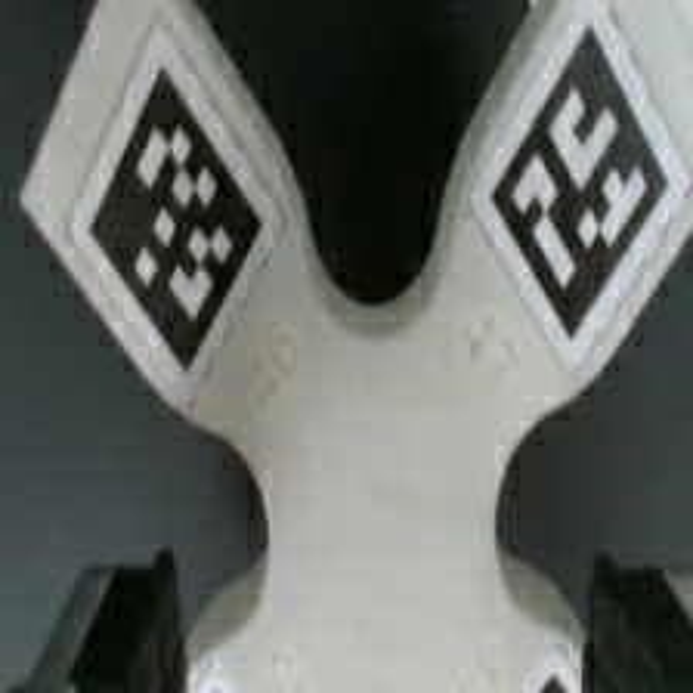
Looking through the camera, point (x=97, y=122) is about 7.6 cm away.
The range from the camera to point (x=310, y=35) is 10.8 cm.
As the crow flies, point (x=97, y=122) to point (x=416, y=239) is 6.8 cm.
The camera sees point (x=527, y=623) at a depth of 9.0 cm.
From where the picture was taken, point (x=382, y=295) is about 11.9 cm away.
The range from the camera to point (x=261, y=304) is 8.0 cm.
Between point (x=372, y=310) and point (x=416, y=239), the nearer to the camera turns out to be point (x=372, y=310).
